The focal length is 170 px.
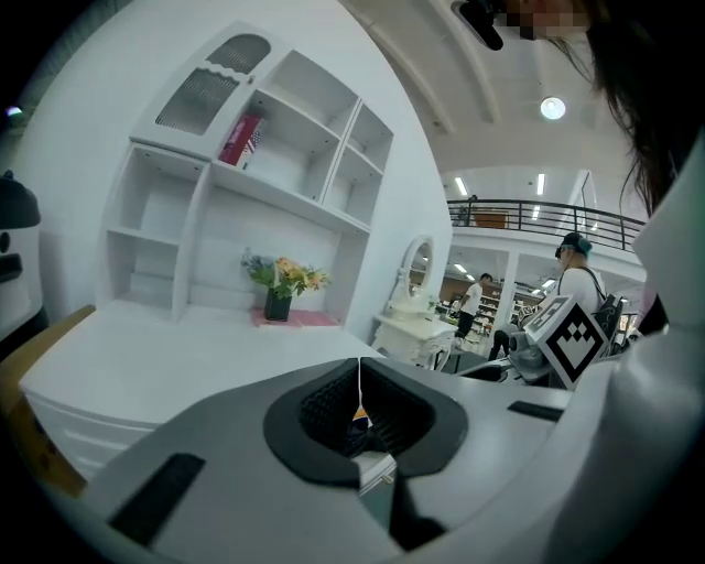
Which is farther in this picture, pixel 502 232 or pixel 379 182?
pixel 502 232

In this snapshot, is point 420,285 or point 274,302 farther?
point 420,285

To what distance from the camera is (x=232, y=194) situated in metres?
0.56

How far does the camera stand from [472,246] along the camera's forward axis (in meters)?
3.75

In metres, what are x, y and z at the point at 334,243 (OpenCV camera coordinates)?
(-0.120, -0.211, 0.959)

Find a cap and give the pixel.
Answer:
[571, 241]

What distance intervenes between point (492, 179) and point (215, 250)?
21.437ft

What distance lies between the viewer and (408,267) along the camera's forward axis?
4.833 feet

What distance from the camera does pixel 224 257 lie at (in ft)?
1.96

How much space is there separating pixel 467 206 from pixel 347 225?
16.981 ft

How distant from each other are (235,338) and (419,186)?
1803mm

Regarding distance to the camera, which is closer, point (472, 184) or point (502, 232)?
point (502, 232)

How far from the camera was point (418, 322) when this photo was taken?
1.49 m

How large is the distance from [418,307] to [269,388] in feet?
5.91

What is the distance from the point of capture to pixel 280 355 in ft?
1.48

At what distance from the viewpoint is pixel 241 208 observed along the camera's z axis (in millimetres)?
604

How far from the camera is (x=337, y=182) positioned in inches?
34.58

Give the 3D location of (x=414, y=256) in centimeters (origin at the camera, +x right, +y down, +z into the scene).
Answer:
(62.1, -24.6, 165.8)
